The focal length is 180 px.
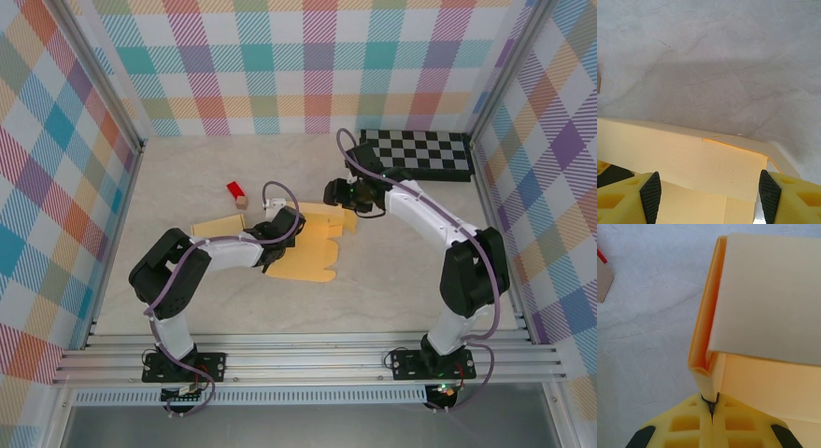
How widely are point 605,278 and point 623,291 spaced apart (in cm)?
1.8

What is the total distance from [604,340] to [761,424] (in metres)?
0.140

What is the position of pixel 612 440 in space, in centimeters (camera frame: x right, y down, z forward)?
(-6.6, 7.2, 12.5)

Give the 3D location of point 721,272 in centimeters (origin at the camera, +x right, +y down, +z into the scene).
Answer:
(0.4, -2.1, 6.0)

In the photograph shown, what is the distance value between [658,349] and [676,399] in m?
0.042

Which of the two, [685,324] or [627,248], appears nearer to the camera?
[685,324]

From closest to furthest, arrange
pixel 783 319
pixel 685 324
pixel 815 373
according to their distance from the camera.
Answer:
pixel 783 319
pixel 815 373
pixel 685 324

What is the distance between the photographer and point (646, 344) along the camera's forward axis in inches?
5.88

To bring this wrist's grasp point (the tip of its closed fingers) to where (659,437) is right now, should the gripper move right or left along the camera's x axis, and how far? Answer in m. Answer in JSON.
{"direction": "left", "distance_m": 0.017}

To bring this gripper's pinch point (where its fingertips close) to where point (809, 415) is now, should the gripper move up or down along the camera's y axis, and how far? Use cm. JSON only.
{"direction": "down", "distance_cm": 1.8}

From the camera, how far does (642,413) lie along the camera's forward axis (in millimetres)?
130

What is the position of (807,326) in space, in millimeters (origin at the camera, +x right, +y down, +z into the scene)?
(26, -3, 48)

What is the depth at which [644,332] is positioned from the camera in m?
0.153

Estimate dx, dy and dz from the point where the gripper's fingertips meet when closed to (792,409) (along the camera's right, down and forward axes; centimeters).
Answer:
(5.5, 1.4, 3.1)

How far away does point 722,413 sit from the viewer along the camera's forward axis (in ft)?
0.230

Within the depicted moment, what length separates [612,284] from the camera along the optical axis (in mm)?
172

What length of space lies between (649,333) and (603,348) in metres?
0.038

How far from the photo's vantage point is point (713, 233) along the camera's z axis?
19.0 cm

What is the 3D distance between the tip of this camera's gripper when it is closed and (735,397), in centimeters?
4.0

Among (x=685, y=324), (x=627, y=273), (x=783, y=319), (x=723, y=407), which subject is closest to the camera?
(x=783, y=319)

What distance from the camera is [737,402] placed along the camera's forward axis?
0.080m

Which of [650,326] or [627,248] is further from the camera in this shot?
[627,248]

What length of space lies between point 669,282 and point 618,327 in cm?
6.0

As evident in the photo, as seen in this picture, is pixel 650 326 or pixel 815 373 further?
pixel 650 326

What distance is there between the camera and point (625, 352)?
0.483 feet

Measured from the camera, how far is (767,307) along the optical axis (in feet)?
0.166

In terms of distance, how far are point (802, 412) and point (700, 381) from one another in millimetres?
98
